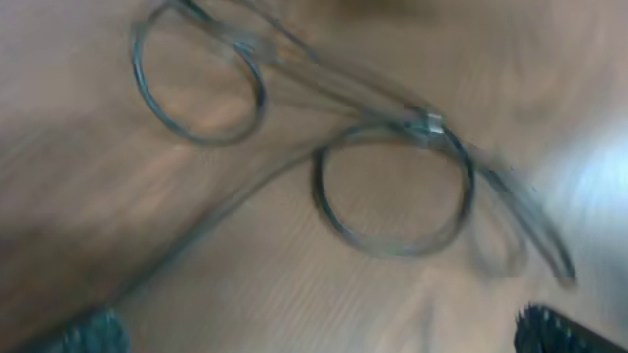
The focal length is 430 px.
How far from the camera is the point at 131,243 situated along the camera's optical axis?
25.5 cm

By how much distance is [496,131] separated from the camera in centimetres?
37.7

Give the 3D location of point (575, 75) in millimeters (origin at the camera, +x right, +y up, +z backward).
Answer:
(275, 107, -447)

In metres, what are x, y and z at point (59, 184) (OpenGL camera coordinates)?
(-0.152, -0.005, -0.260)

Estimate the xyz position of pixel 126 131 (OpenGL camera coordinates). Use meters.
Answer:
(-0.124, 0.030, -0.287)

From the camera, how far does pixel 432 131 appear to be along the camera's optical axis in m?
0.36

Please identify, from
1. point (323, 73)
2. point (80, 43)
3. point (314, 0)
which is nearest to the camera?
point (80, 43)

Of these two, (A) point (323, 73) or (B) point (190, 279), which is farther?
(A) point (323, 73)

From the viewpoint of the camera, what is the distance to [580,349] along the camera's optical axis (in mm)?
73

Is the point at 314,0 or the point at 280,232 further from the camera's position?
the point at 314,0

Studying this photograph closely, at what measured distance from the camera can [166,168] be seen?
28.2 cm

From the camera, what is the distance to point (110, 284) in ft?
0.79

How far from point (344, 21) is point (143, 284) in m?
0.28

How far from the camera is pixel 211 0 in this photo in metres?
0.36

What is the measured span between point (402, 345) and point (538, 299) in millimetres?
116

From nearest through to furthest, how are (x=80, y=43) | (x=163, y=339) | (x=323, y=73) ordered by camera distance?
1. (x=163, y=339)
2. (x=80, y=43)
3. (x=323, y=73)

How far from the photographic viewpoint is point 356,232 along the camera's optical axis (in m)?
0.30

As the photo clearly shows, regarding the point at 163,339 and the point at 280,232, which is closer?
the point at 163,339

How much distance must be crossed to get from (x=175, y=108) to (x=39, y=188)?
0.321 ft

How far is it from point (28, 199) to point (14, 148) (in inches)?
1.42

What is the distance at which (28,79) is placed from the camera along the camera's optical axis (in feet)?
0.94

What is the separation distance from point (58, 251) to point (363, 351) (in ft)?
0.61

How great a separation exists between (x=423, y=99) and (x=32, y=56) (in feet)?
0.97
